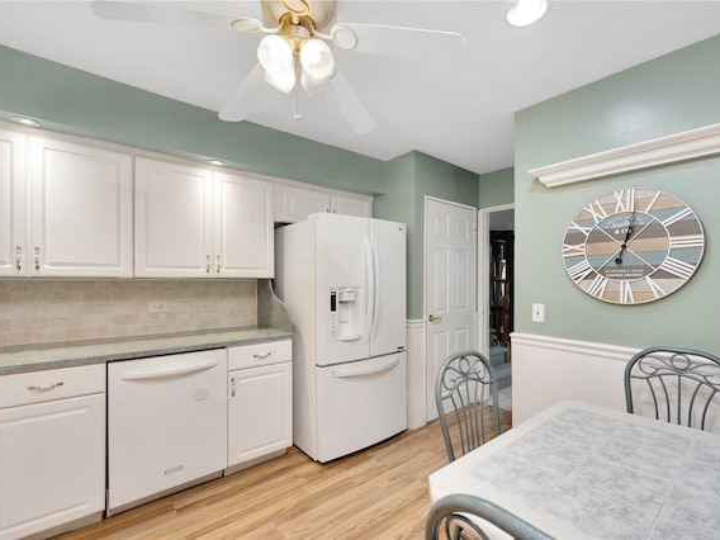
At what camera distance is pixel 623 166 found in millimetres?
1737

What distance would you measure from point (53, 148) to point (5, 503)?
5.85ft

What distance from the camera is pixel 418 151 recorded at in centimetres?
299

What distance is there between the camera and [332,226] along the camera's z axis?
243cm

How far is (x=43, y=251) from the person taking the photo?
1878 mm

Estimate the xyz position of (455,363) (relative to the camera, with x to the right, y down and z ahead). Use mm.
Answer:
(935, 905, 3233)

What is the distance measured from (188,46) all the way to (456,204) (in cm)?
254

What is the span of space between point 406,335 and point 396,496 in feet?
4.00

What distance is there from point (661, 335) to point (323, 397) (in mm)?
2005

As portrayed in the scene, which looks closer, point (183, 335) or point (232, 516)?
point (232, 516)

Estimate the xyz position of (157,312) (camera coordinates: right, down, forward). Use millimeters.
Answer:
(-1452, 306, 2458)

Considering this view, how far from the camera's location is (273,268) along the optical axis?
2.69 m

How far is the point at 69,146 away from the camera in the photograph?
1.95m

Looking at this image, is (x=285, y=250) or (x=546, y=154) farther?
(x=285, y=250)

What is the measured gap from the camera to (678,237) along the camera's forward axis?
1.58m

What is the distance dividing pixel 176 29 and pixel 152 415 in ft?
6.60

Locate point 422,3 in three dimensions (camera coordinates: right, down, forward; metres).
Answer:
(0.26, -1.09, 1.37)

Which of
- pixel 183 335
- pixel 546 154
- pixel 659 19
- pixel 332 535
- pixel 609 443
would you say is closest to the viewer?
pixel 609 443

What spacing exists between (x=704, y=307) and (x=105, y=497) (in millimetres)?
3182

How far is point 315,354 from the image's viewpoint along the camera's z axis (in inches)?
95.7

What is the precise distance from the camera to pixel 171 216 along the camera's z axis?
7.38 feet

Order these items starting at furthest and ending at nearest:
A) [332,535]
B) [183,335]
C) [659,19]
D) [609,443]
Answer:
[183,335] → [332,535] → [659,19] → [609,443]
